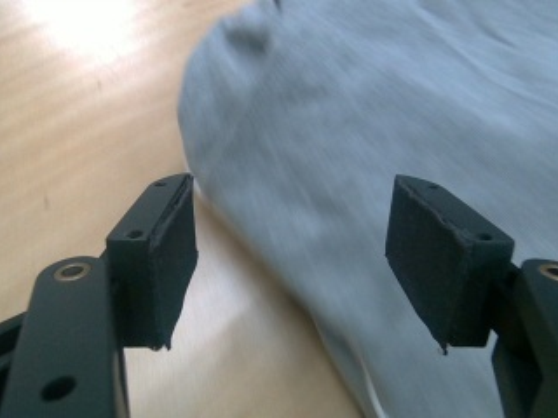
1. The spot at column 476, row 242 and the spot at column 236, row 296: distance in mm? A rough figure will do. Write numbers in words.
One hundred fourteen millimetres
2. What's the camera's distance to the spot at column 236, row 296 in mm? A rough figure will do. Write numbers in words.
One hundred sixty-seven millimetres
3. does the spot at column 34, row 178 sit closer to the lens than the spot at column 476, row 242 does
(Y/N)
N
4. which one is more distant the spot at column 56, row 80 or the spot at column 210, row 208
The spot at column 56, row 80
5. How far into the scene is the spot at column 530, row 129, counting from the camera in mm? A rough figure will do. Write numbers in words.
Two hundred sixteen millimetres
